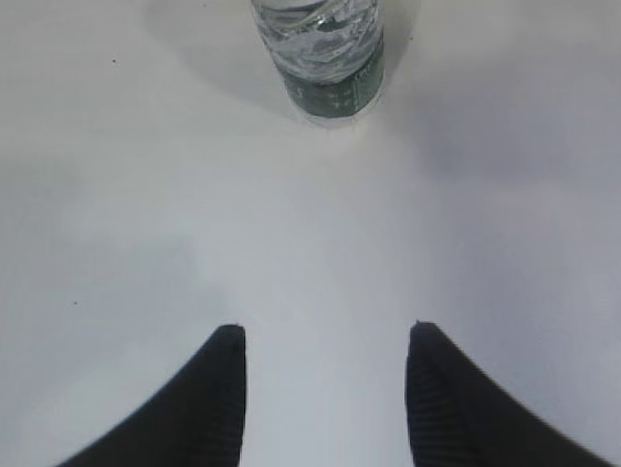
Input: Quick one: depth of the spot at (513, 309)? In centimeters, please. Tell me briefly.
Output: Around 31.2 cm.
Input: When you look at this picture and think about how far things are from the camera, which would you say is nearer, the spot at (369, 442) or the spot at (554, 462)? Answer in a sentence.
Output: The spot at (554, 462) is the nearer one.
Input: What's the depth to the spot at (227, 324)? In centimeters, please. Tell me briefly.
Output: Somewhere near 33.4 cm.
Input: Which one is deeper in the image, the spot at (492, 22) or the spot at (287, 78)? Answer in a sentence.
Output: It would be the spot at (492, 22).
